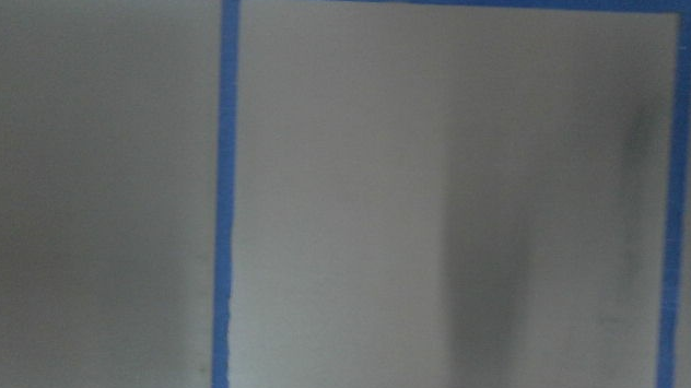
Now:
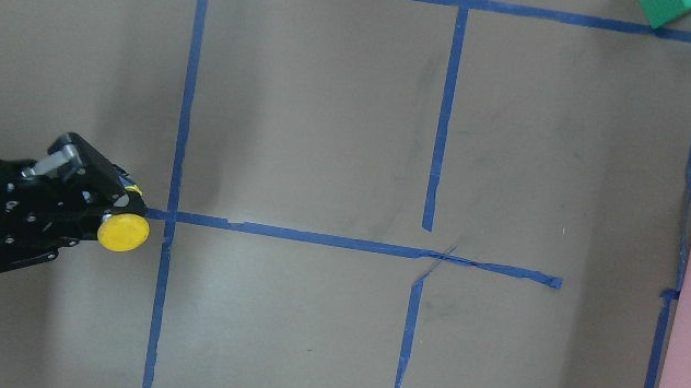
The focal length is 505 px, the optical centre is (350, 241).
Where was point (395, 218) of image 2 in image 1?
[604, 386]
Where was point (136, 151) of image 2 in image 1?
[144, 318]
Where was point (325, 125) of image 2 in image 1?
[467, 240]
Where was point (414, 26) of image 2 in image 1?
[610, 53]
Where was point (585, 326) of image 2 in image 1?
out of view
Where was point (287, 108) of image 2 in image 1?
[397, 219]
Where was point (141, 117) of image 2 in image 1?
[147, 260]
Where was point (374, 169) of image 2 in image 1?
[560, 308]
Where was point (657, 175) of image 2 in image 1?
out of view
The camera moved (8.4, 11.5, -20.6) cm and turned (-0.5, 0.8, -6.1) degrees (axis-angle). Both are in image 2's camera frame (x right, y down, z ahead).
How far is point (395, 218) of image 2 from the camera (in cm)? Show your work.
Same point in image 1: (604, 386)
Lens distortion: small
Corrected for the turn = (604, 386) rotated by (0.5, -0.8, 6.1) degrees = (578, 406)
Disparity in y = 406 − 218 = 188 px
Pixels from centre = 406 − 241 = 165 px
Depth = (focal length × move down − pixels from centre × move ahead) ÷ disparity = (505 × 11.5 − 165 × (-20.6)) ÷ 188 = (5807.5 − (-3399)) ÷ 188 = 9206.5 ÷ 188 = 49.0 cm
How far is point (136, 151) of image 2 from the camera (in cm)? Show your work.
Same point in image 1: (144, 318)
Lens distortion: small
Corrected for the turn = (144, 318) rotated by (0.5, -0.8, 6.1) degrees = (129, 291)
Disparity in y = 291 − 151 = 140 px
Pixels from centre = 291 − 241 = 50 px
Depth = (focal length × move down − pixels from centre × move ahead) ÷ disparity = (505 × 11.5 − 50 × (-20.6)) ÷ 140 = (5807.5 − (-1030)) ÷ 140 = 6837.5 ÷ 140 = 48.8 cm
